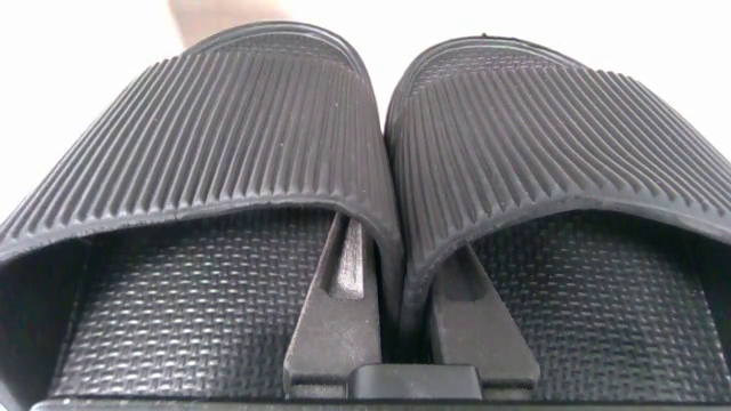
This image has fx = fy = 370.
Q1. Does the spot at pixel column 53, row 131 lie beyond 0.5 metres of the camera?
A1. Nope.

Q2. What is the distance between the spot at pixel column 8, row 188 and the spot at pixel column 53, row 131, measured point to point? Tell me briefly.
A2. Around 0.066 metres.

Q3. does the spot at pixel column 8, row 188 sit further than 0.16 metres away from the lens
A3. Yep.

